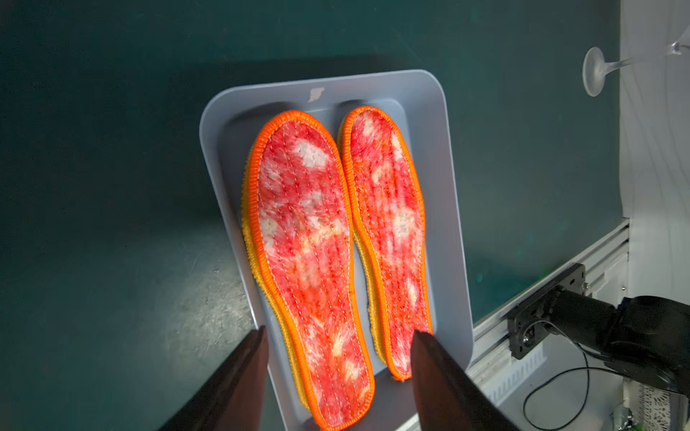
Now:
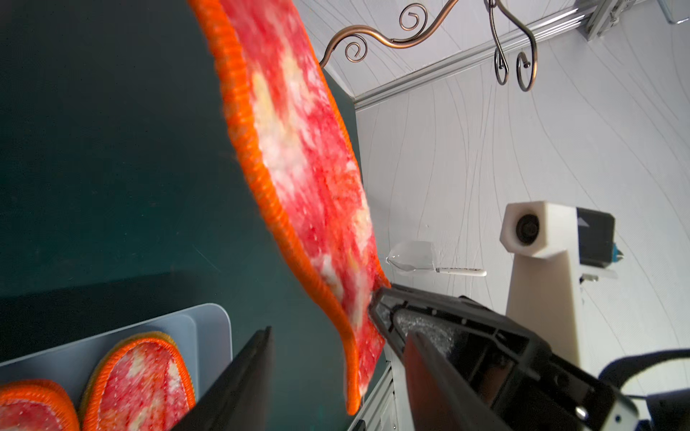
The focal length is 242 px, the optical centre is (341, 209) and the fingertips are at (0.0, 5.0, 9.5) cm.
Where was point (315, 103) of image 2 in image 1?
out of view
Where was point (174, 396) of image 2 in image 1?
[399, 164]
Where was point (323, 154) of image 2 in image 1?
out of view
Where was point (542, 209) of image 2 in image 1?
out of view
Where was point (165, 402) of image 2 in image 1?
[394, 167]
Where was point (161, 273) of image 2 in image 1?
[368, 54]
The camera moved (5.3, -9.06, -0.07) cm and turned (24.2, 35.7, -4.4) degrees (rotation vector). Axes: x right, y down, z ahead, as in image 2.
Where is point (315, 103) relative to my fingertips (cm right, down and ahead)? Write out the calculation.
Match in image 1: out of view, so can't triangulate
Depth by eye ≈ 11.0 cm
Right of the camera ≈ -1.2 cm
Down from the camera ≈ -4.5 cm
From the fingertips = (right, down, depth) - fingertips = (-1.2, -4.5, 11.0) - (0.0, 5.0, 9.5) = (-1.2, -9.5, 1.5) cm
Is that point where the fingertips would close? no
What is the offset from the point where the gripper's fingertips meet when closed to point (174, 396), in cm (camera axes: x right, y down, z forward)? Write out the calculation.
Match in image 1: (399, 164)
Lens distortion: small, but non-square pixels can throw off triangulation
Depth by eye ≈ 19.7 cm
Right of the camera ≈ -13.6 cm
Down from the camera ≈ 14.3 cm
From the fingertips = (right, down, depth) - fingertips = (-13.6, 14.3, 19.7) - (0.0, 5.0, 9.5) = (-13.6, 9.3, 10.2) cm
Is that point where the fingertips would close? no
